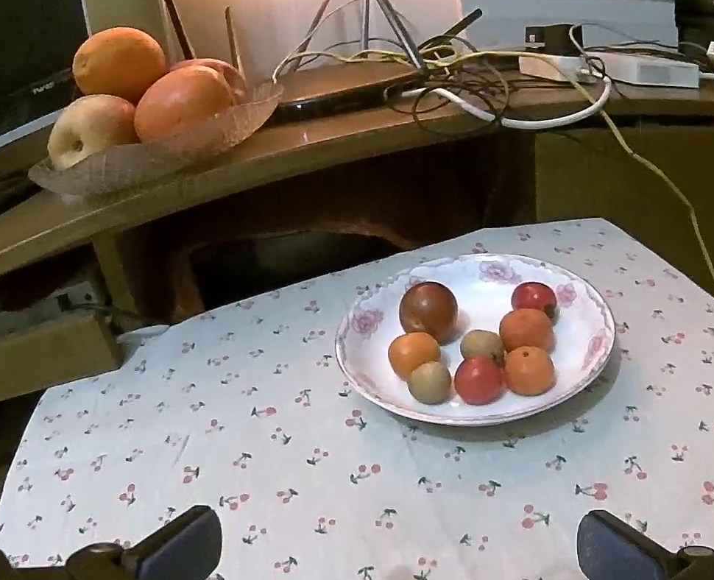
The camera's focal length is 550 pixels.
Can you tell how far the surface at (x=296, y=477) is from the camera?
a: 9.9 centimetres b: 17.2 centimetres c: 29.9 centimetres
c: 29.9 centimetres
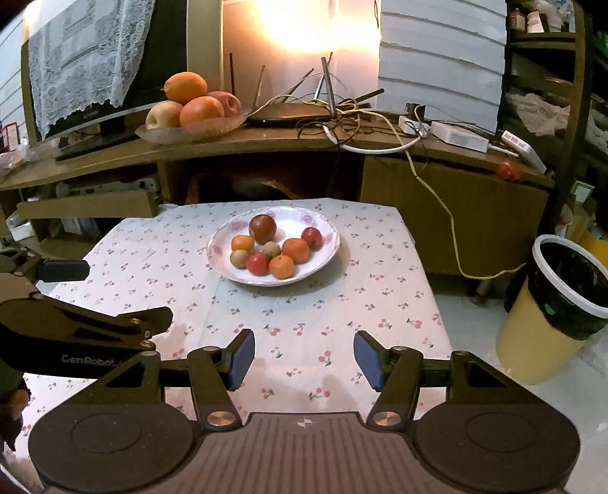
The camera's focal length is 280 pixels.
Can you tell how far the surface at (x=321, y=462) is from the camera?
a: 8.2 centimetres b: 4.3 centimetres
b: 4.3 centimetres
